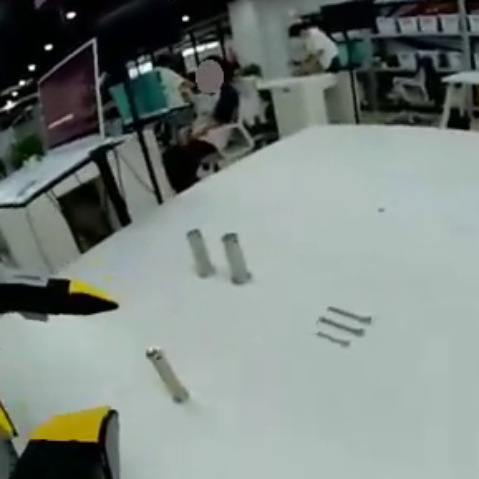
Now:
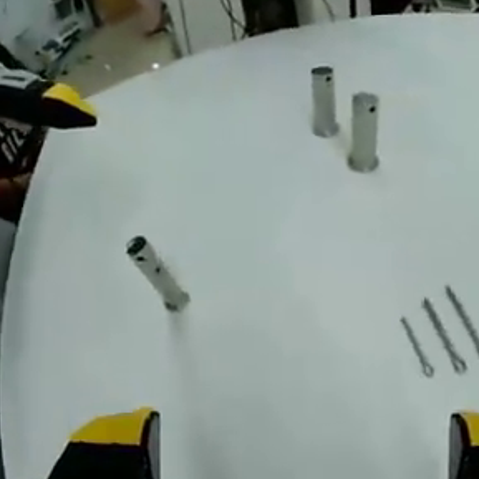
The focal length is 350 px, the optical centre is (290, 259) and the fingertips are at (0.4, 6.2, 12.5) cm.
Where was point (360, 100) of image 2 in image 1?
[227, 238]
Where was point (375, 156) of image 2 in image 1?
[247, 272]
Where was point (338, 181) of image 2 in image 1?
[233, 295]
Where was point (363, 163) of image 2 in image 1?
[243, 277]
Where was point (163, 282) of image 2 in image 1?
[171, 379]
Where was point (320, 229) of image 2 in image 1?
[240, 320]
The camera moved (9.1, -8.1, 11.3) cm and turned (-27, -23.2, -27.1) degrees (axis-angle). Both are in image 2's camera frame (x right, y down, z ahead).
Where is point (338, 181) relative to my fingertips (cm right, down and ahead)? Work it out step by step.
In image 1: (233, 295)
Lens distortion: small
With the camera's turn undone = (233, 295) rotated by (27, 23.2, 27.1) degrees = (406, 130)
Disparity in x = 406 - 338 = 68 px
Pixels from centre = 406 - 290 = 116 px
Depth = (focal length * move right - pixels from centre * move ahead) / disparity = (350 * 9.1 - 116 * 11.3) / 68 = (3185 - 1310.8) / 68 = 1874.2 / 68 = 27.6 cm
Right of the camera ~ 3.9 cm
Down from the camera ~ -6.3 cm
Offset = (right, down, depth) - fingertips = (3.9, -6.3, 27.6) - (0.4, 6.2, 12.5) = (3.5, -12.5, 15.1) cm
Would the fingertips close on that exact spot? no
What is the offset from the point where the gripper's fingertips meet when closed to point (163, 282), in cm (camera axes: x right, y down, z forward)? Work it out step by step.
In image 1: (171, 379)
Lens distortion: large, but it has little effect on this depth
With the camera's turn undone = (171, 379) rotated by (27, 23.2, 27.1) degrees = (315, 182)
Disparity in x = 315 - 163 = 152 px
Pixels from centre = 315 - 290 = 25 px
Depth = (focal length * move right - pixels from centre * move ahead) / disparity = (350 * 9.1 - 25 * 11.3) / 152 = (3185 - 282.5) / 152 = 2902.5 / 152 = 19.1 cm
Right of the camera ~ -7.3 cm
Down from the camera ~ 1.3 cm
Offset = (right, down, depth) - fingertips = (-7.3, 1.3, 19.1) - (0.4, 6.2, 12.5) = (-7.7, -4.9, 6.6) cm
Would the fingertips close on that exact spot? no
